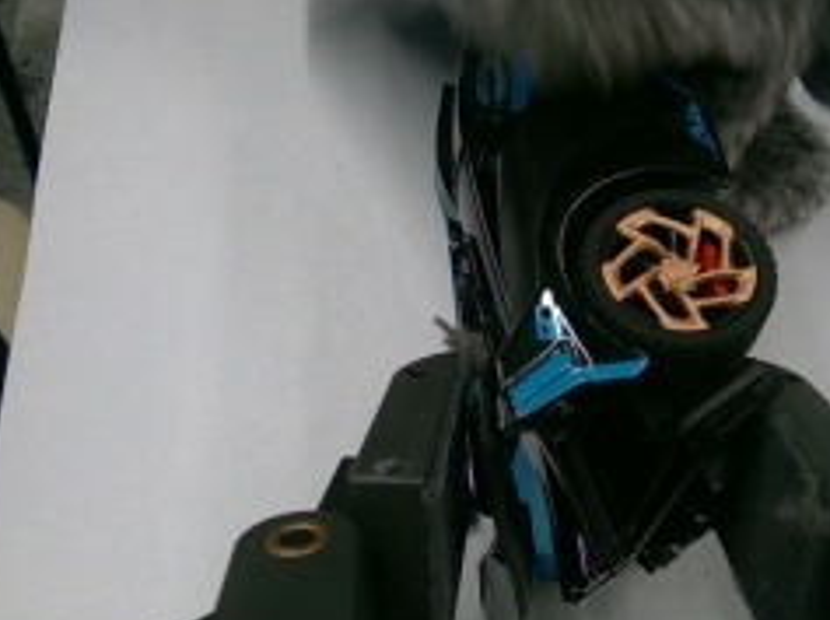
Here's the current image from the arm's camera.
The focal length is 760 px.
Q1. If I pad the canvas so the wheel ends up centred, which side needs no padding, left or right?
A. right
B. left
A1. B

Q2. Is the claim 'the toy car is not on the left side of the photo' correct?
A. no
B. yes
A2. B

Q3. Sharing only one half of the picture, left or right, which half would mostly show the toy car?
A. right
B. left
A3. A

